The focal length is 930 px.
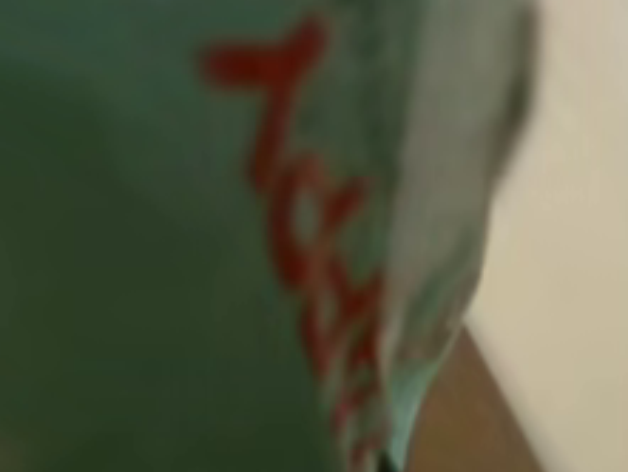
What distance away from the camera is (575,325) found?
1.616ft

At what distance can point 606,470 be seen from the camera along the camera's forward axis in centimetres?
61.6

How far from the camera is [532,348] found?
21.00 inches

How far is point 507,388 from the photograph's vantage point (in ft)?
1.932

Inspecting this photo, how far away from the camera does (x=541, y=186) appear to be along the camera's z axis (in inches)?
16.05

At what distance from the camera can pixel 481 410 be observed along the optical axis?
575 millimetres
